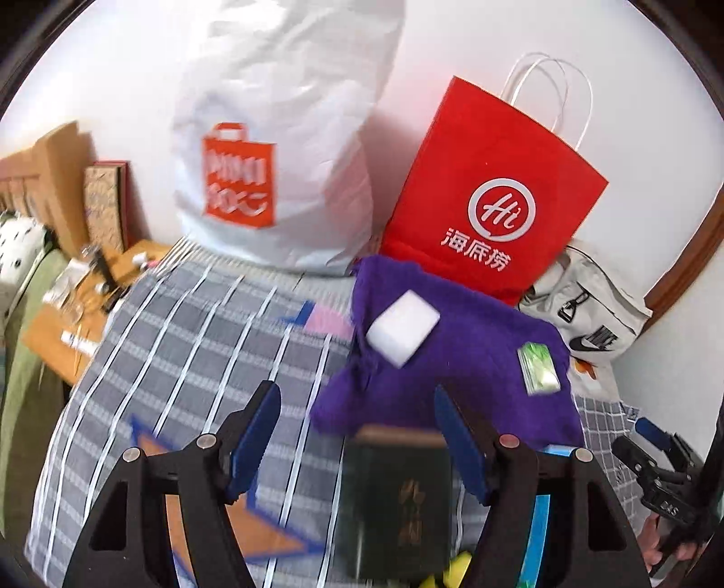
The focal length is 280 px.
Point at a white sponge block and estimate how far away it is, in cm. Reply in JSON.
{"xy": [403, 327], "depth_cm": 28.3}
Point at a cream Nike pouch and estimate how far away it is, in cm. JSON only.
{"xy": [588, 308], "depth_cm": 33.9}
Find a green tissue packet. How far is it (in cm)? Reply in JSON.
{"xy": [537, 367], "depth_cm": 32.5}
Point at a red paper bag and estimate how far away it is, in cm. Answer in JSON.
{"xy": [493, 195], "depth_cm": 26.5}
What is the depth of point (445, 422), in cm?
9.6
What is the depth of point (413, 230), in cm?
33.2
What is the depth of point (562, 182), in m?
0.23
